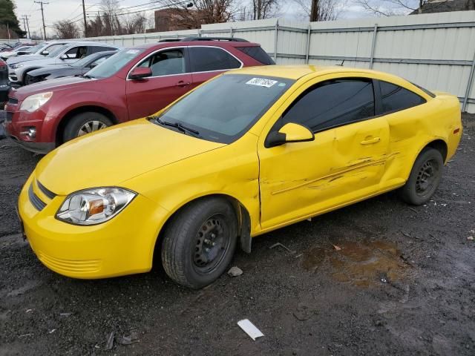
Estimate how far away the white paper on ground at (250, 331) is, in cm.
255.1
